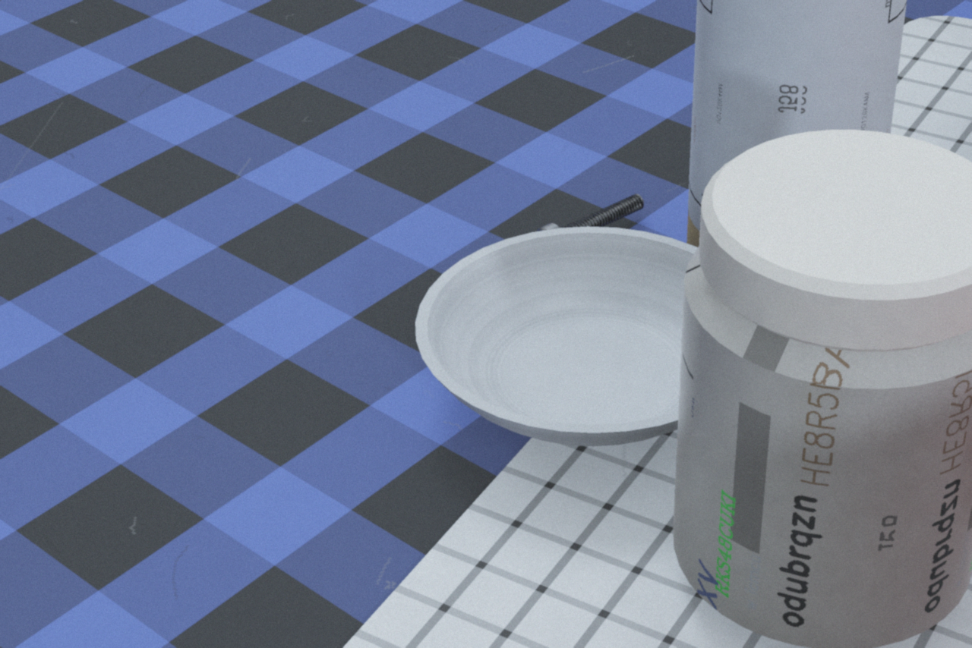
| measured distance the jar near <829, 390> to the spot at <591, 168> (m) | 0.222 |
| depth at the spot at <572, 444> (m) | 0.406 |
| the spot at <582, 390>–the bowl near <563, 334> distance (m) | 0.024 |
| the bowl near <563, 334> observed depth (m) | 0.452 |
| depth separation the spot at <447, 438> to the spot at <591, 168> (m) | 0.103 |
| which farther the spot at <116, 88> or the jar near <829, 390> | spot at <116, 88> |
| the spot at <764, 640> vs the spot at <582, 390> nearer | spot at <764, 640> |
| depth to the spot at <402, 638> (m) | 0.371 |
